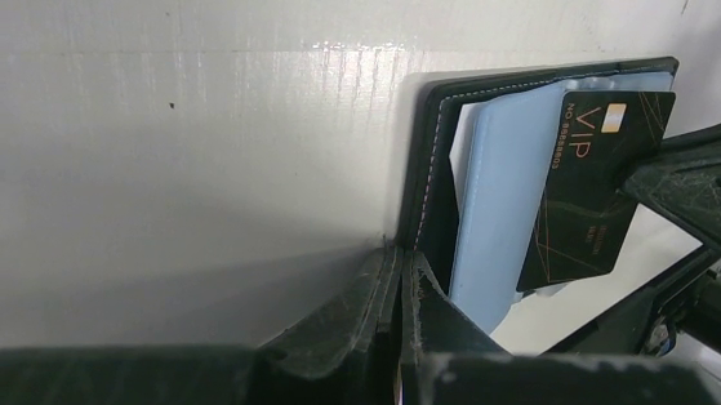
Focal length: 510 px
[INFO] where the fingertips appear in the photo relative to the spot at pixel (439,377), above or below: above
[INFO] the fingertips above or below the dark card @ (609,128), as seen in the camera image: below
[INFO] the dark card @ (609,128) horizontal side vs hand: right
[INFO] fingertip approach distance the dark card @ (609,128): 5.6cm
